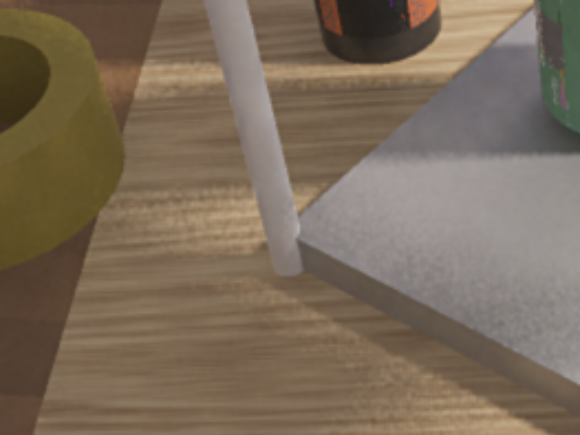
### Identify whichever of point [473, 272] and point [398, 3] lies farther from the camera.
Point [398, 3].

### Range to point [539, 387] (millimetres)?
About 489 mm.

### Give an estimate of the distance between point [539, 387] and point [532, 186]. Answer in millimetres.
About 87 mm.

### Give me the range from the camera to point [532, 186]. Answer in millimetres.
About 541 mm.

